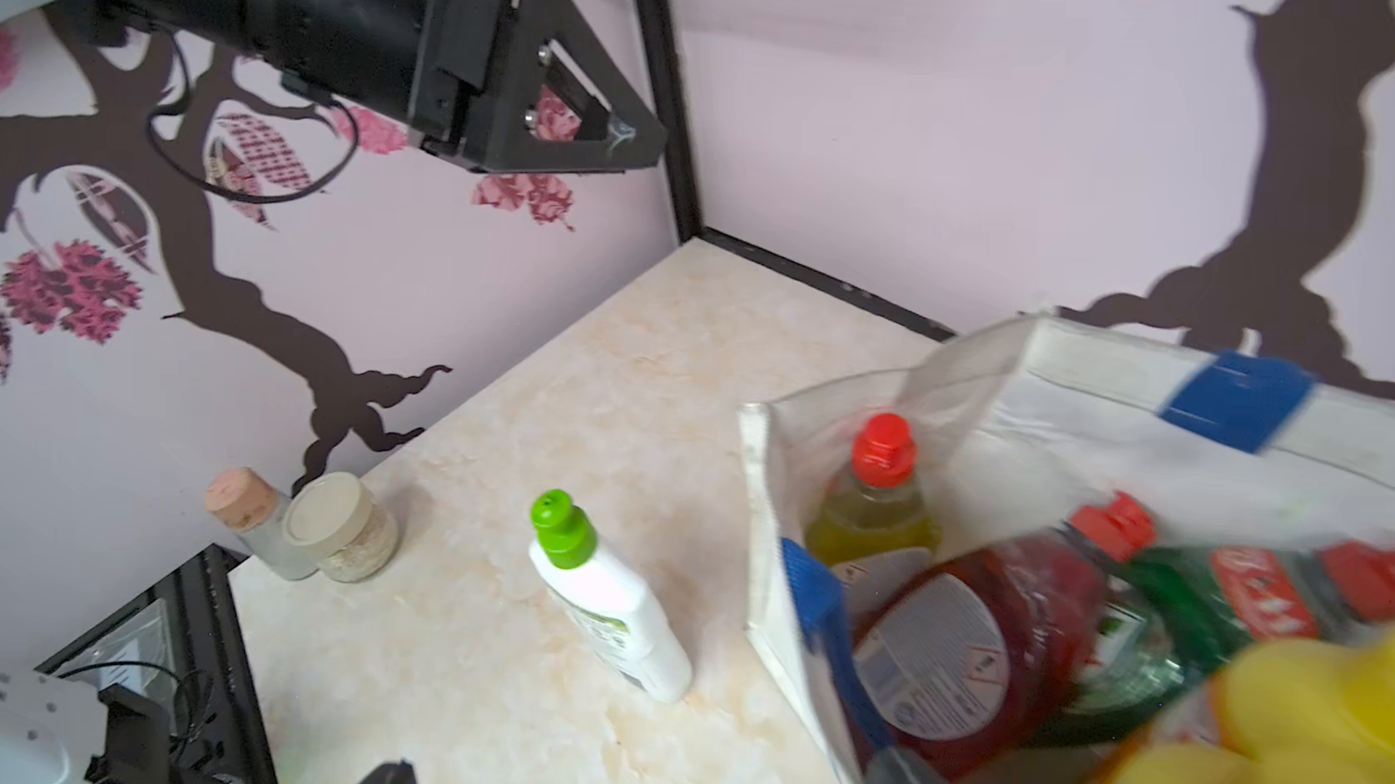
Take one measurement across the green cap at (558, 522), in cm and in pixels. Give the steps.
Physical size ≈ 4.2 cm
Endpoints: (541, 495), (583, 562)
Apparent size = √((583 - 541)² + (562 - 495)²) = 79 px
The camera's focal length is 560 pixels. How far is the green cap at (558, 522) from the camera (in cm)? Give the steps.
Distance = focal length × physical size / apparent size = 560 × 4.2 / 79 = 29.8 cm
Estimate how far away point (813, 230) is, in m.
0.677
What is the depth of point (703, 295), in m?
0.714
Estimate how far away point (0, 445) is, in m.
0.501
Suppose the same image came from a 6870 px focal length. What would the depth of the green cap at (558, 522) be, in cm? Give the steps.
Distance = focal length × physical size / apparent size = 6870 × 4.2 / 79 = 365.2 cm
